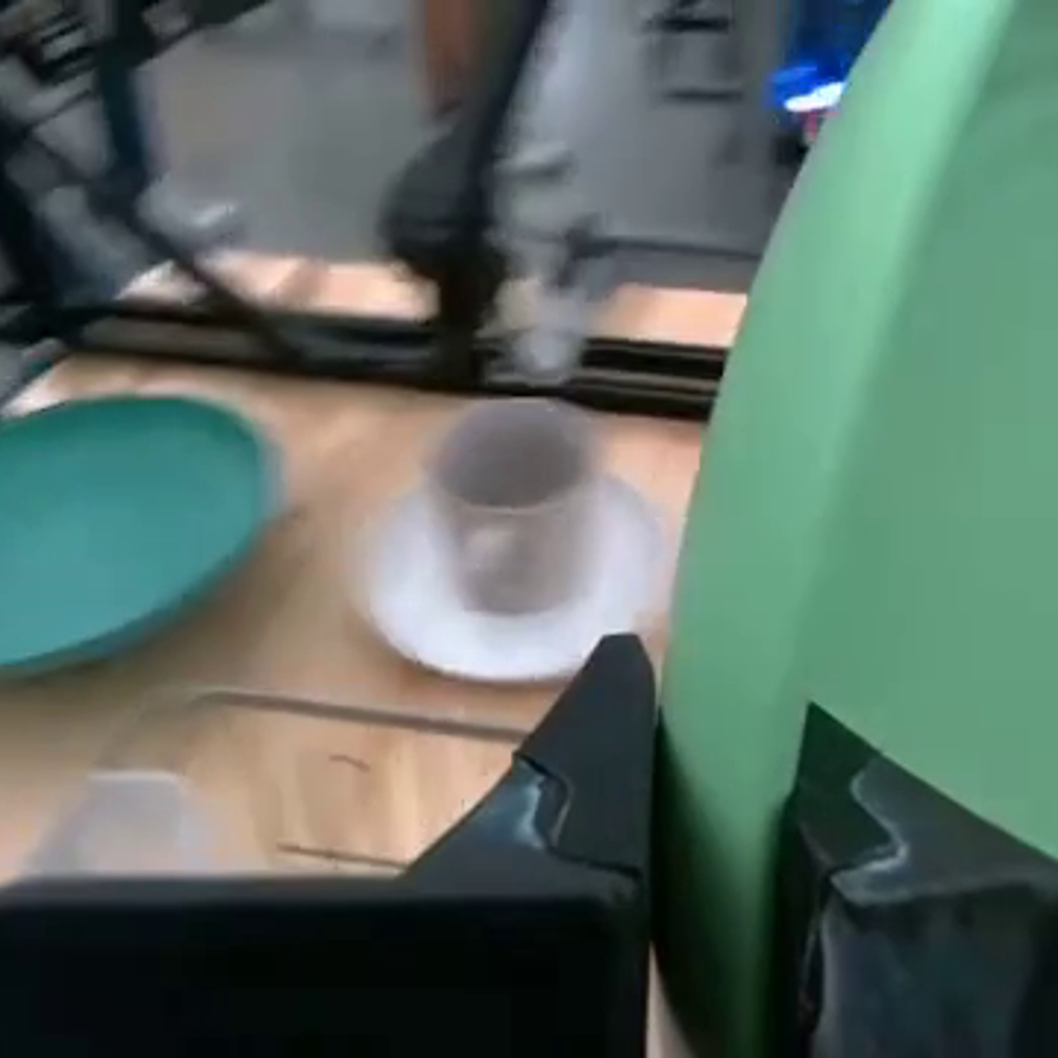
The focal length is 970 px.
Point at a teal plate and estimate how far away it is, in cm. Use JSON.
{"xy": [60, 539], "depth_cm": 63.1}
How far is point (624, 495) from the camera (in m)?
0.67
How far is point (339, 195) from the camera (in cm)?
271.2
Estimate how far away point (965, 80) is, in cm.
7.8
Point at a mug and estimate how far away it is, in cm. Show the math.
Location: (515, 456)
Opposite edges: (512, 401), (512, 612)
Size in pixels = 612 − 401 = 211 px
Physical size ≈ 13.1 cm
Distance = focal length × physical size / size in pixels = 970 × 13.1 / 211 = 60.2 cm
